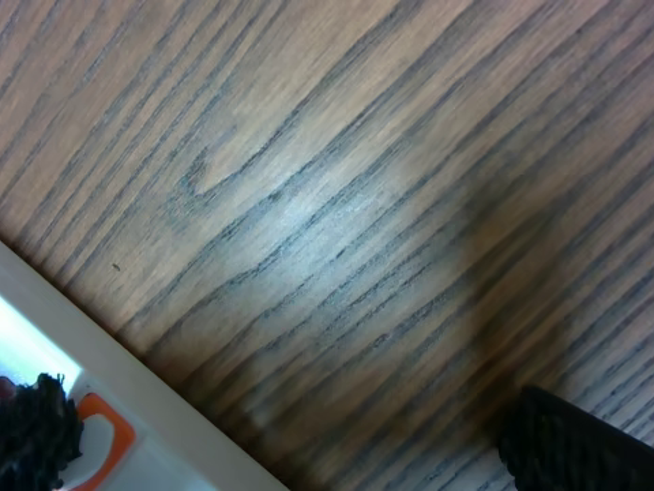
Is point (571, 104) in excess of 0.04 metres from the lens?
Yes

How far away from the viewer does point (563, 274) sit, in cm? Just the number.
10.0

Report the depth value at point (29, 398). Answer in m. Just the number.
0.077

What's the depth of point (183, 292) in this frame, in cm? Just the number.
11.6

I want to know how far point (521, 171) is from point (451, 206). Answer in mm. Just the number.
17

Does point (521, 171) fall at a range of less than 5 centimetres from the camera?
No

